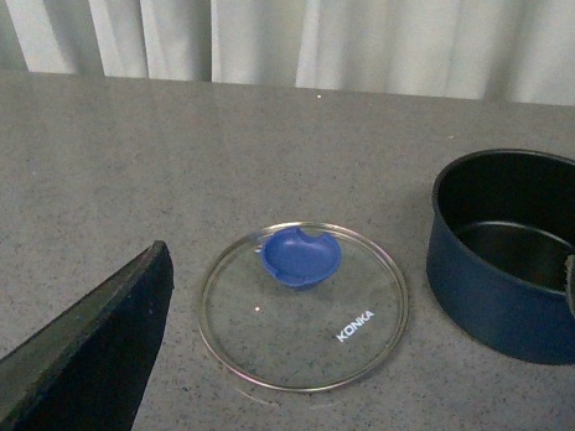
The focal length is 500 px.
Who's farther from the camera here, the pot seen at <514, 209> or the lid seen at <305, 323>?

I'd go with the pot.

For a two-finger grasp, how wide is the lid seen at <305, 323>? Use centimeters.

16.5 cm, roughly.

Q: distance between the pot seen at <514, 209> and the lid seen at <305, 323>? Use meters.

0.232 m

